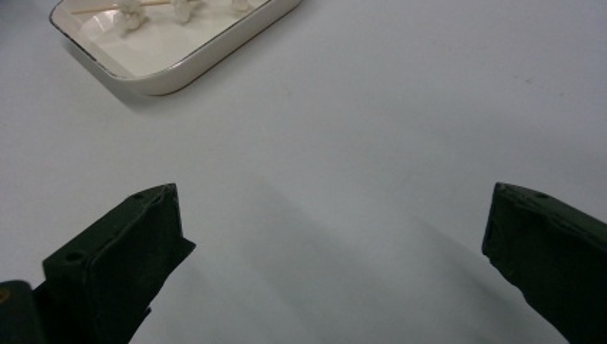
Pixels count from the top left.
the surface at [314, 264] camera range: 0.115 meters
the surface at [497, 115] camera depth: 0.141 meters
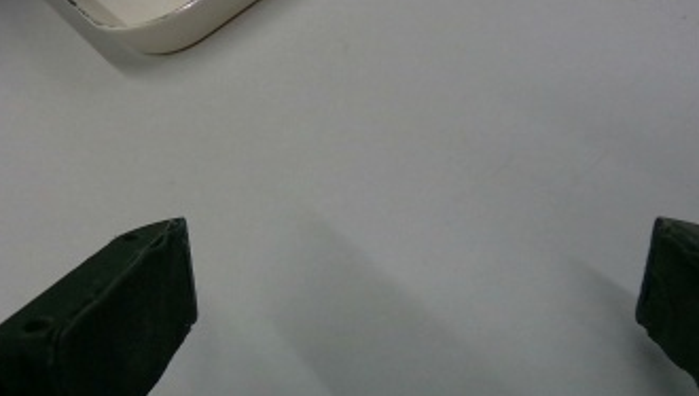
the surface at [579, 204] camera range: 0.116 meters
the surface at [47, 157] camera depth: 0.174 meters
